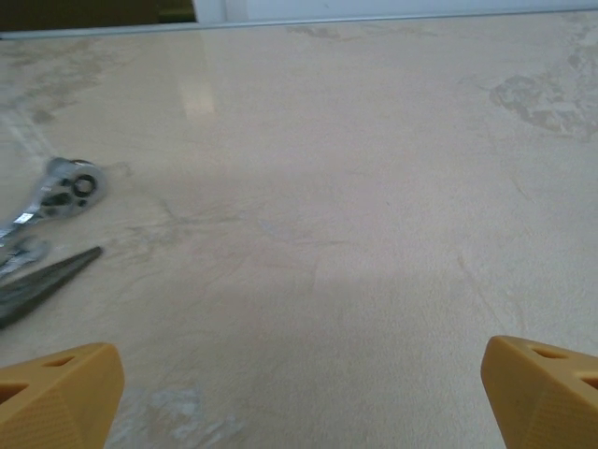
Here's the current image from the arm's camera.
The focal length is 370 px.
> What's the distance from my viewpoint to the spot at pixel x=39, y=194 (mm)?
202 mm.
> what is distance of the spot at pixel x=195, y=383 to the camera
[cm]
16.2 cm.
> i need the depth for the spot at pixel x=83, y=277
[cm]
19.5 cm.
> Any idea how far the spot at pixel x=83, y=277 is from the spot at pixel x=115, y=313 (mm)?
32 mm.
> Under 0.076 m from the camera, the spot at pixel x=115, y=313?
No.
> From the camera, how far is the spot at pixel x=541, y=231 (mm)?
212 mm.
